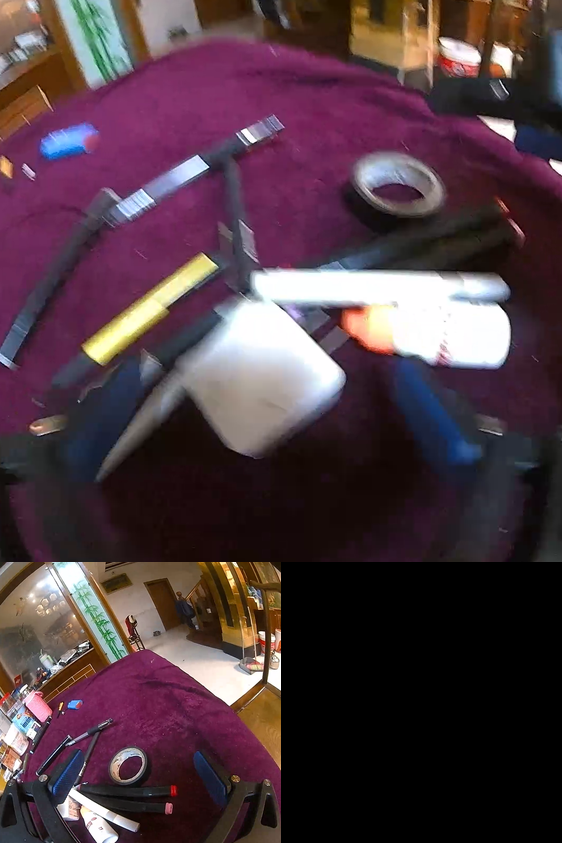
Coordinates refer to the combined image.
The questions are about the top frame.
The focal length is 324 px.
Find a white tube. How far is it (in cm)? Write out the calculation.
Location: (376, 288)
Edge pixels: (379, 305), (380, 271)
Apparent size = sqrt((380 - 379)**2 + (305 - 271)**2) = 34 px
Physical size ~ 1.5 cm
Depth = focal length * physical size / apparent size = 324 * 1.5 / 34 = 14.3 cm
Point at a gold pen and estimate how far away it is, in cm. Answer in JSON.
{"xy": [155, 310], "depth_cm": 16.3}
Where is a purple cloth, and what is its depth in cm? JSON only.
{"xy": [271, 94], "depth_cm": 31.6}
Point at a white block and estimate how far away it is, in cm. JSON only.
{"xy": [266, 383], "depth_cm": 11.8}
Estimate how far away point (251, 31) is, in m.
3.18
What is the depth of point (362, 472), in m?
0.11
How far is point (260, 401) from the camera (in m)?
0.12
